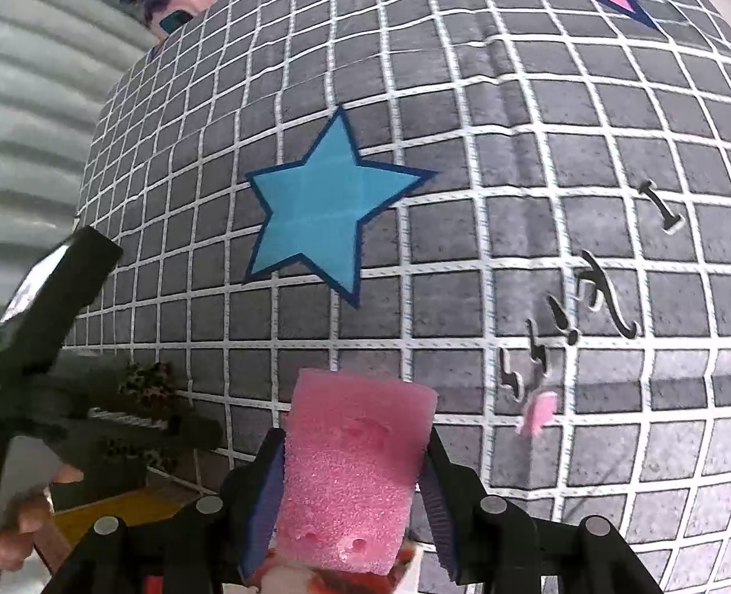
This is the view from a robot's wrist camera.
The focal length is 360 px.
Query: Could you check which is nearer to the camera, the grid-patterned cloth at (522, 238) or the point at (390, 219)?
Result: the grid-patterned cloth at (522, 238)
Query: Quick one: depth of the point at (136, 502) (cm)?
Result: around 20.1 cm
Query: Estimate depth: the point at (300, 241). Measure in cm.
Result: around 22.2 cm
